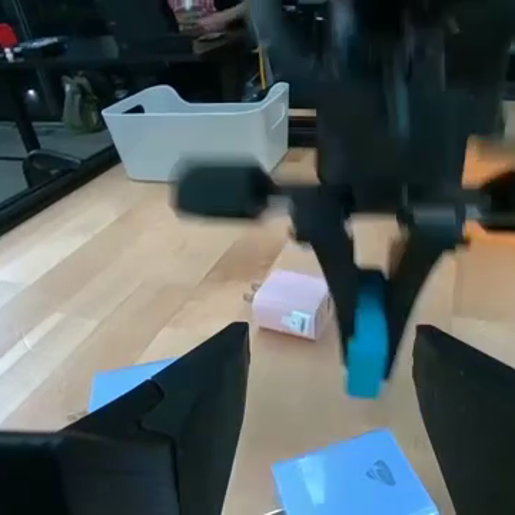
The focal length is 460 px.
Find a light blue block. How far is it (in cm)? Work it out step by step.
Location: (354, 478)
Endpoints: (272, 472), (414, 472)
Size in pixels = 414 − 272 = 142 px
True size ≈ 5.8 cm
Distance from the camera = focal length × true size ÷ size in pixels = 460 × 5.8 ÷ 142 = 18.8 cm
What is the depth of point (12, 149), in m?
3.397
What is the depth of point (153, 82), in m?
2.114
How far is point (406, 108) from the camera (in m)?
0.154
